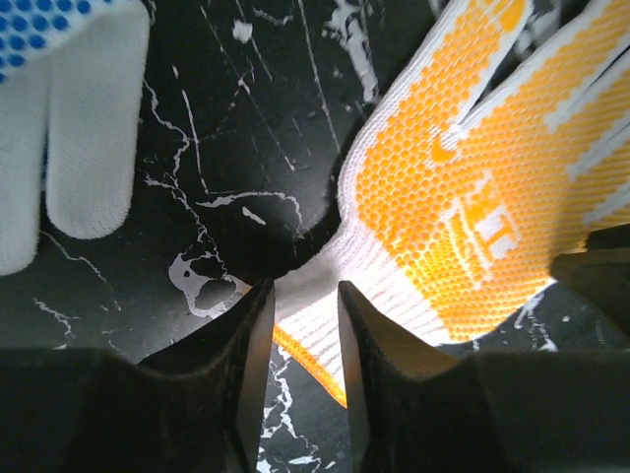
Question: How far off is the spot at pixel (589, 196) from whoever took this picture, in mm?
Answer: About 183 mm from the camera.

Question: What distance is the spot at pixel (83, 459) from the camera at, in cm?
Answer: Looks like 3.0 cm.

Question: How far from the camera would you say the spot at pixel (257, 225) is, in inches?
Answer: Close to 6.0 in.

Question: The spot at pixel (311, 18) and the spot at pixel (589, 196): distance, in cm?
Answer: 15.3 cm

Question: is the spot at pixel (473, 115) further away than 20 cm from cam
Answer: Nope.

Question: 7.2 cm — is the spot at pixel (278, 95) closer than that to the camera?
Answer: Nope.

